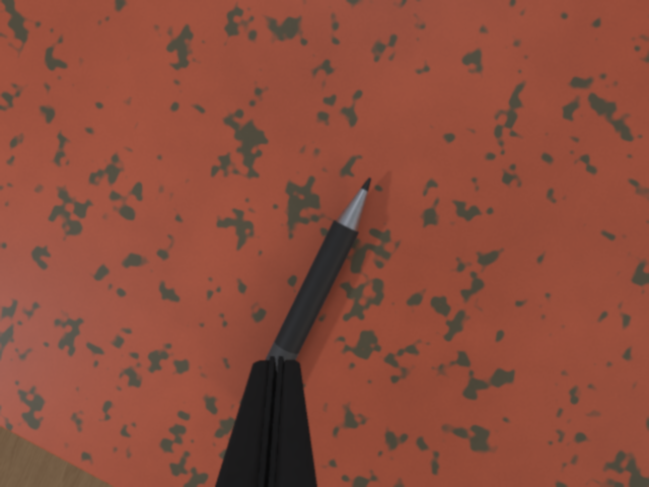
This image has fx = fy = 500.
Prompt: Please compute the straight-line distance between pixel 95,133 and the pen at 319,279. (Unit: cm) Reply in plain English.
Response: distance from pixel 95,133 to the pen at 319,279 is roughly 10.8 cm

Prompt: distance from pixel 349,351 to pixel 440,394? (Unit: cm) Reply in plain English.
Response: Pixel 440,394 lies at a distance from pixel 349,351 of about 3.9 cm.

Prompt: Tell me the distance from the viewpoint to the pen at 319,279. (Unit: cm) Reply in plain English.
Response: The picture puts the pen at 319,279 at a depth of 18.5 cm.

Prompt: Give the depth of pixel 440,394 relative to the camera. (Unit: cm) Reply in plain English.
Response: In camera coordinates, pixel 440,394 has a depth of 19.5 cm.

Prompt: What's the distance from my viewpoint to pixel 95,133? (Unit: cm) Reply in plain English.
Response: From where the picture was taken, pixel 95,133 is about 20.0 cm away.

Prompt: How far apart, point to point, are pixel 460,482 and pixel 261,354? (Unit: cm) Reply in plain English.
Response: The distance separating pixel 460,482 and pixel 261,354 is roughly 9.4 cm.

Prompt: Depth of pixel 349,351 from the viewer? (Unit: cm) Reply in plain English.
Response: Pixel 349,351 is at a depth of 19.7 cm.

Prompt: Please report the distance between the lens and pixel 460,482. (Unit: cm) Reply in plain English.
Response: The camera is separated from pixel 460,482 by 19.6 cm.

